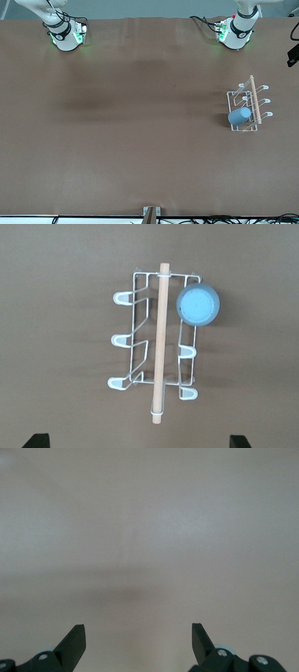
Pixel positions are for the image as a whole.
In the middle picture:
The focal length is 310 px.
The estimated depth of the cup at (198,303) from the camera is 45 cm.
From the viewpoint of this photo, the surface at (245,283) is 60 cm away.
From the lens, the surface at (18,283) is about 64 cm away.
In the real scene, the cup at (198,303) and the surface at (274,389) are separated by 31 cm, point to point.
